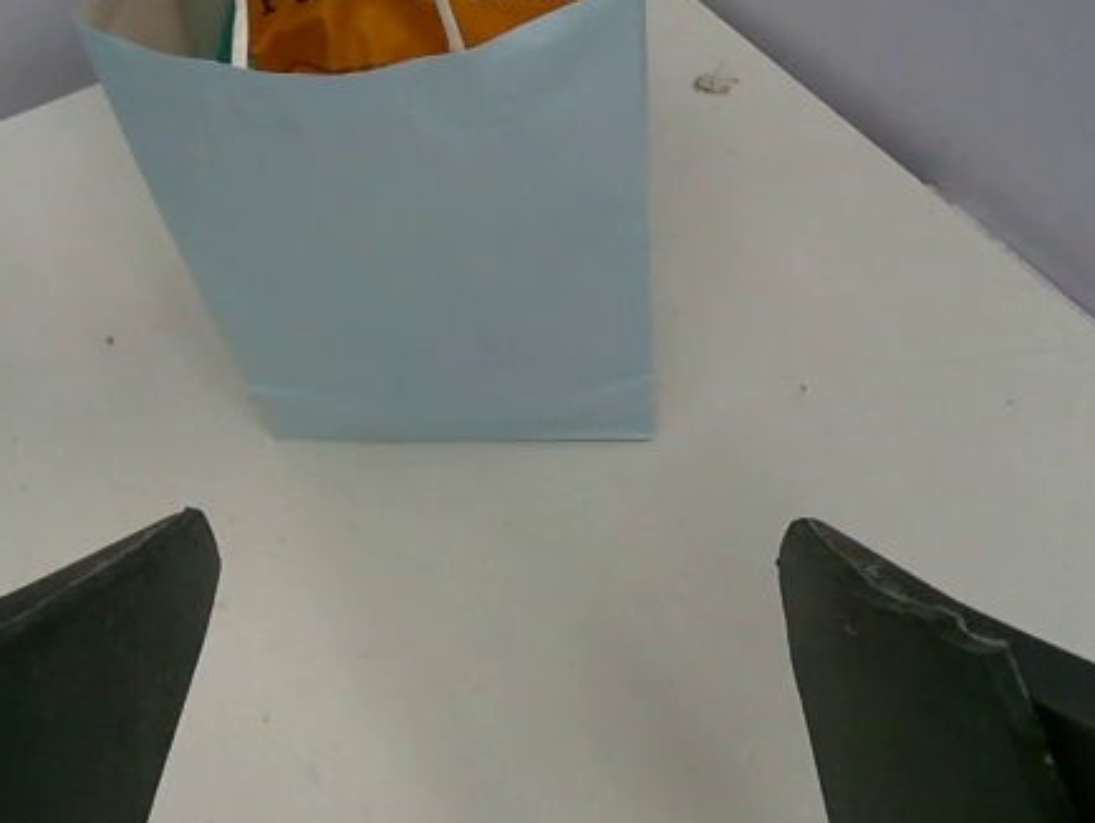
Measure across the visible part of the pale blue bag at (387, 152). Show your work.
Physical size: about 19.4 cm
Edges: (134, 152), (647, 152)
Apparent size = 647 - 134 = 513 px
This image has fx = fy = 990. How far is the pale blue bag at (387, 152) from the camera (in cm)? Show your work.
Distance from the camera = focal length * physical size / apparent size = 990 * 19.4 / 513 = 37.4 cm
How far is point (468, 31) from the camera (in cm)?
37.2
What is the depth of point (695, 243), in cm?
61.5
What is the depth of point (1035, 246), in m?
0.59
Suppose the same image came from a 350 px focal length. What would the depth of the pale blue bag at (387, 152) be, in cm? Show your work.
Distance from the camera = focal length * physical size / apparent size = 350 * 19.4 / 513 = 13.2 cm
